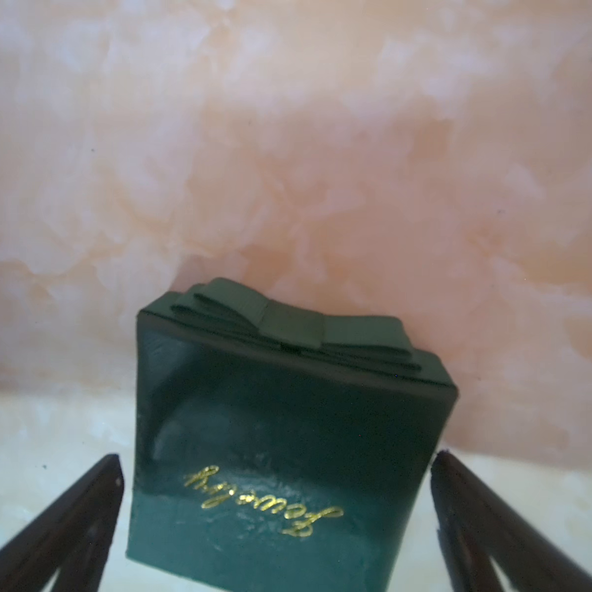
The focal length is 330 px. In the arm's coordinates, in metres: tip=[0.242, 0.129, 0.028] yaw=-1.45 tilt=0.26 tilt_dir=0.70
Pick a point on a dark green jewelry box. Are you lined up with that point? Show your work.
Dark green jewelry box: pixel (313, 502)
Spot straight below the gripper: (275, 475)
Error right in the image ~ 0.011 m
Error up in the image ~ 0.002 m
Image right, in the arm's axes = (cos(yaw), sin(yaw)) = (cos(-1.45), sin(-1.45)) = (0.121, -0.993)
Image up, in the arm's axes = (-sin(yaw), cos(yaw)) = (0.993, 0.121)
Move = error right * image right + error up * image up = 0.011 * (0.121, -0.993) + 0.002 * (0.993, 0.121) = (0.003, -0.011) m
Target = tip + move = (0.242, 0.129) + (0.003, -0.011) = (0.245, 0.118) m
Length of the move = sqrt(0.003**2 + (-0.011)**2) = 0.011 m
Lined up (within 0.02 m)? 0.011 < 0.02, so yes
